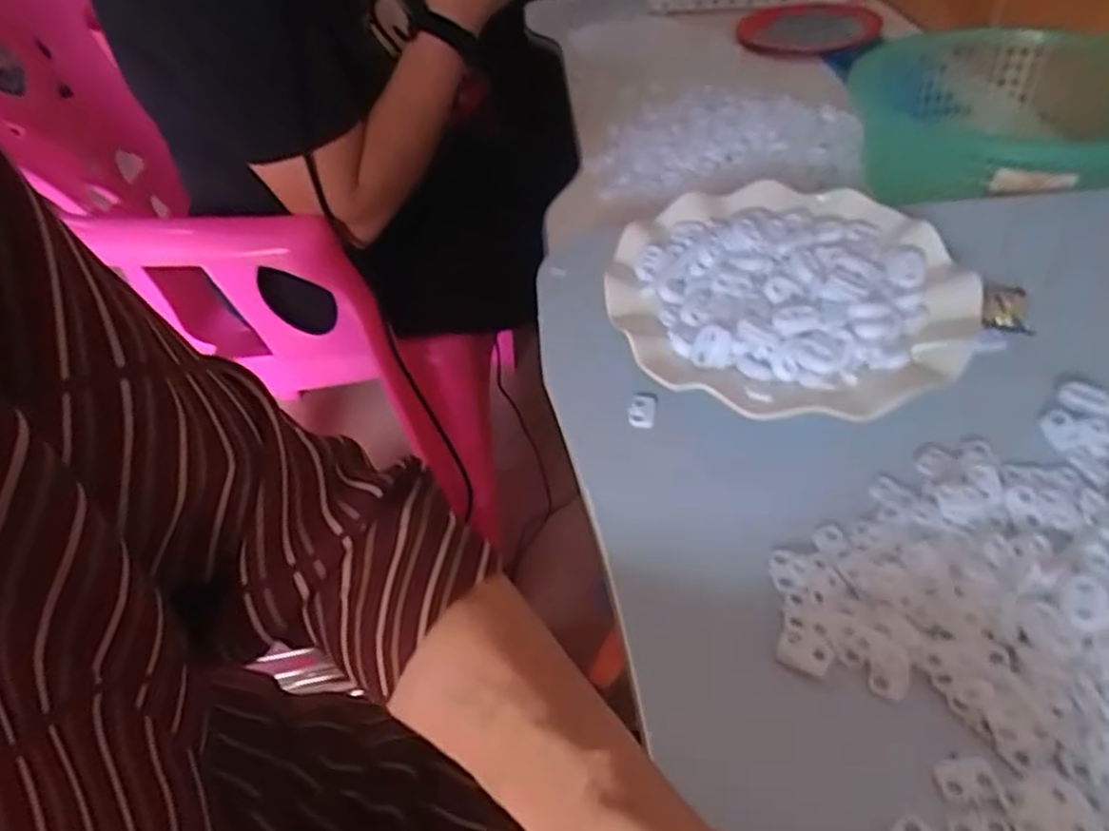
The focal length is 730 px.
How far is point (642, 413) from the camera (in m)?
0.348
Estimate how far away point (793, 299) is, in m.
0.360
